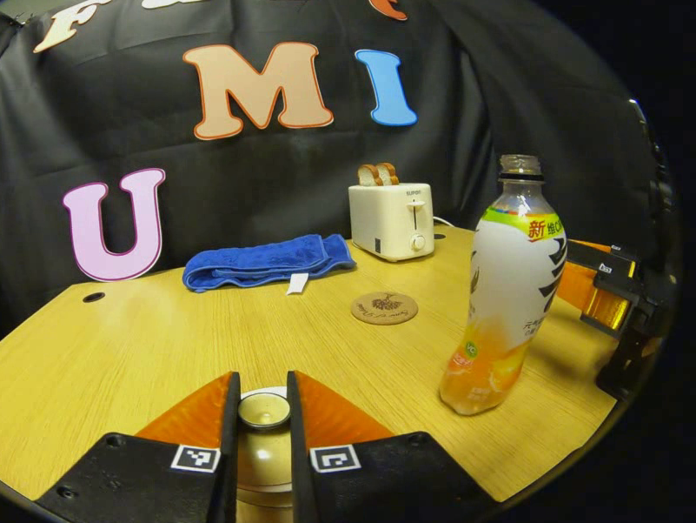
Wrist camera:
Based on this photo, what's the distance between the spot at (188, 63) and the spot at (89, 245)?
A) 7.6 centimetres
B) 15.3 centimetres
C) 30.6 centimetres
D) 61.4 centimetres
D
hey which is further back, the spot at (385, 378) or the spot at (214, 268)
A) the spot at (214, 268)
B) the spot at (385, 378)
A
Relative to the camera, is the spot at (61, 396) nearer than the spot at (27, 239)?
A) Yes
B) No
A
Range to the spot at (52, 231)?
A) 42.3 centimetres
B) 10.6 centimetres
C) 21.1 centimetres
A
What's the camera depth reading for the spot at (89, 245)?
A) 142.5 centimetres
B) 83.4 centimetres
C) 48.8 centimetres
C
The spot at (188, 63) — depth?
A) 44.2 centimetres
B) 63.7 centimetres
A
